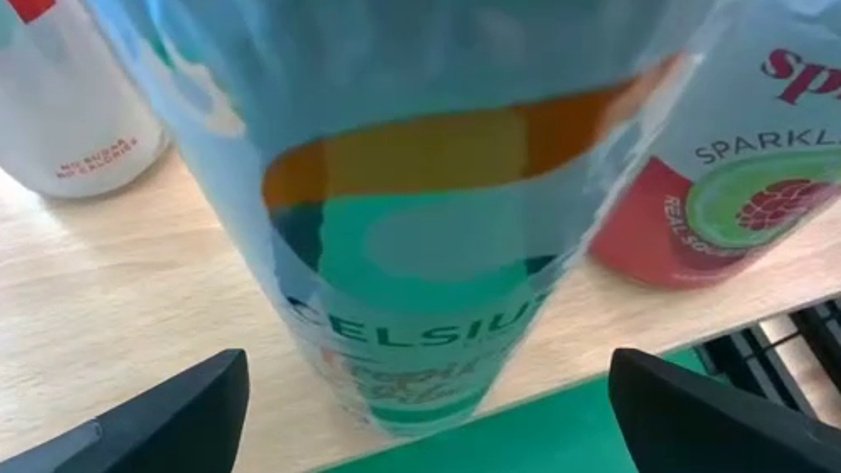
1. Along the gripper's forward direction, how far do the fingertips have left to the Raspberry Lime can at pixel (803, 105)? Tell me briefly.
Around 8 mm forward.
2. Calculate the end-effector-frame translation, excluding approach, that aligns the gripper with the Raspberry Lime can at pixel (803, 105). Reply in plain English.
64 mm to the right and 52 mm up, then it's aligned.
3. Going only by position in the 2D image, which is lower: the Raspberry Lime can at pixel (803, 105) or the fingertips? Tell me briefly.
In the 2D image, the fingertips appear lower than the Raspberry Lime can at pixel (803, 105).
